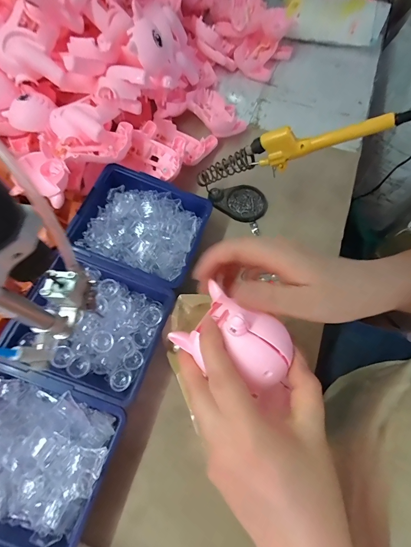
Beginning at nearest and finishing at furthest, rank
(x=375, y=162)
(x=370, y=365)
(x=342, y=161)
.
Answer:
(x=370, y=365), (x=342, y=161), (x=375, y=162)

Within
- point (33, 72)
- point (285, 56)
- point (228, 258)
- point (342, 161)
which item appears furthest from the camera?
point (285, 56)

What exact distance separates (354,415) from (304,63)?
671 millimetres

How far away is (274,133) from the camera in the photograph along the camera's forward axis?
0.34 m

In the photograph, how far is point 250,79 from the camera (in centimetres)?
56.5

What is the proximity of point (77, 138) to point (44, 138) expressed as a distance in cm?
5.0

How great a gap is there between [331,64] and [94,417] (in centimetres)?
75.2

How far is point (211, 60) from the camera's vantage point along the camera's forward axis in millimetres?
546

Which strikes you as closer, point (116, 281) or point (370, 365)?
point (116, 281)

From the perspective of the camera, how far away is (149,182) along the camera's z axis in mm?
403

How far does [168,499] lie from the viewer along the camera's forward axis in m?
0.32

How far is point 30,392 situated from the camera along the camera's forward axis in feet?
1.00

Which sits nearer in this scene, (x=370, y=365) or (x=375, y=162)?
(x=370, y=365)

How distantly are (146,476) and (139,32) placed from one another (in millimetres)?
559

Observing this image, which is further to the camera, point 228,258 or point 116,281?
point 116,281

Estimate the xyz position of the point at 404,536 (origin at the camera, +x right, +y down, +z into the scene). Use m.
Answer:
(0.151, 0.200, 0.211)

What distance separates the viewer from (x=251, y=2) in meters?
0.56

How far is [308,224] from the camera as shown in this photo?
1.506ft

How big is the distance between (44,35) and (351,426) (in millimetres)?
640

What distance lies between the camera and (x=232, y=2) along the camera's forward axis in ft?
1.92

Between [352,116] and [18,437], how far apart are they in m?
0.71

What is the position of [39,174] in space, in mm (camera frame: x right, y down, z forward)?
(-225, -134, 374)

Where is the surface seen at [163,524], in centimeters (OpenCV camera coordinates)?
(-4.7, 28.3, 31.1)
